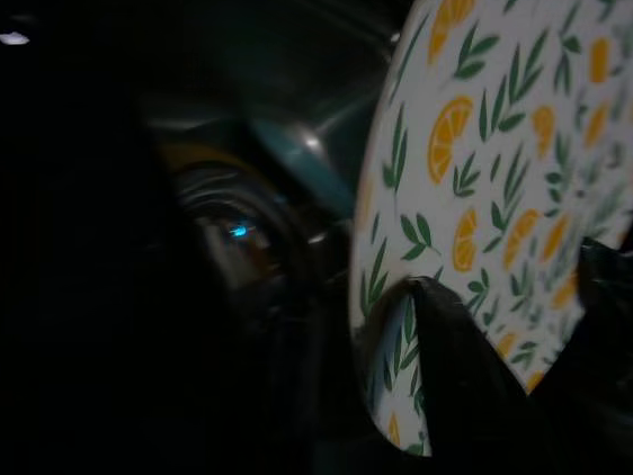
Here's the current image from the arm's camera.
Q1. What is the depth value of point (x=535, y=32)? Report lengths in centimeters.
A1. approximately 11.1 centimeters

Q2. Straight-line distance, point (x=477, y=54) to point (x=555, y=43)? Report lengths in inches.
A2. approximately 1.5 inches

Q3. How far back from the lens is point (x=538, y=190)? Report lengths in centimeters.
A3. approximately 14.3 centimeters

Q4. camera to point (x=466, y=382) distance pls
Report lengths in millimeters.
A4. approximately 72 millimeters

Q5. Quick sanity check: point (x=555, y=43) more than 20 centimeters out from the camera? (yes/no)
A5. no

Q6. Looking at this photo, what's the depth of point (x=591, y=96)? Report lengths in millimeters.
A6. approximately 147 millimeters

